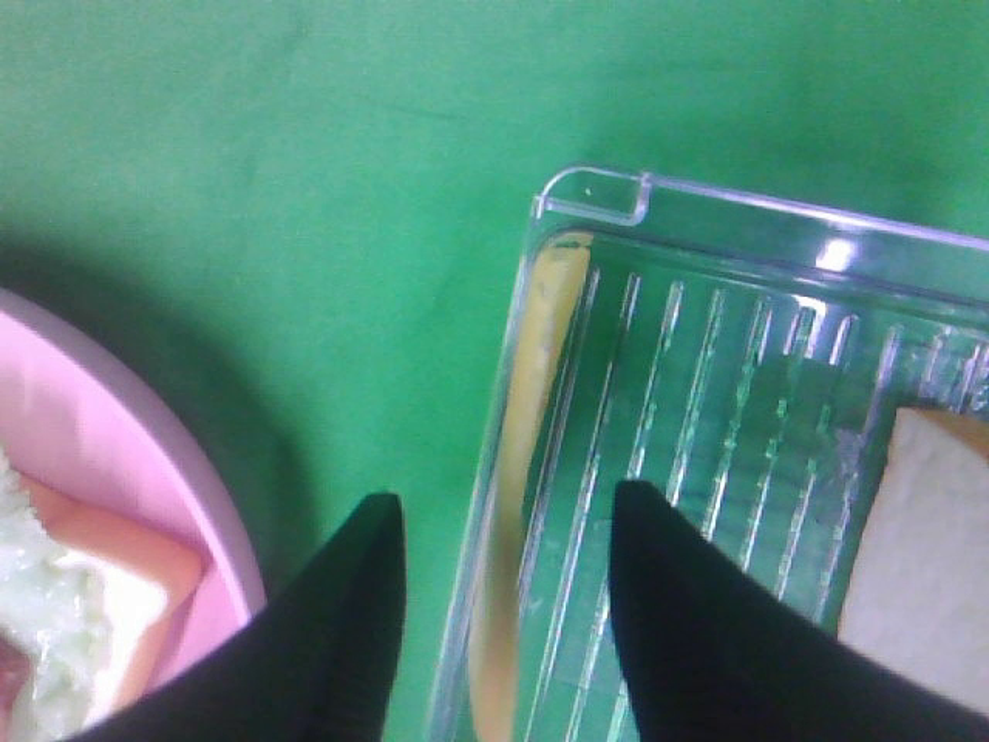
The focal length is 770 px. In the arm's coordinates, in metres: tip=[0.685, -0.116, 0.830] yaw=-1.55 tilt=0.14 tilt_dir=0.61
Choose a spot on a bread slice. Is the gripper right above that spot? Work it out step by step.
Bread slice: pixel (915, 611)
Spot straight below the gripper: (513, 386)
Gap right in the image ~ 0.090 m
Gap up in the image ~ -0.039 m
Image right, in the arm's axes = (cos(yaw), sin(yaw)) = (cos(-1.55), sin(-1.55)) = (0.021, -1.000)
Image up, in the arm's axes = (-sin(yaw), cos(yaw)) = (1.000, 0.021)
Move = gap right * image right + gap up * image up = 0.090 * (0.021, -1.000) + (-0.039) * (1.000, 0.021) = (-0.037, -0.091) m
Goal = tip + move = (0.685, -0.116) + (-0.037, -0.091) = (0.648, -0.207) m
Length of the move = sqrt((-0.037)**2 + (-0.091)**2) = 0.098 m
Lined up (within 0.02 m)? 0.098 >= 0.02, so no
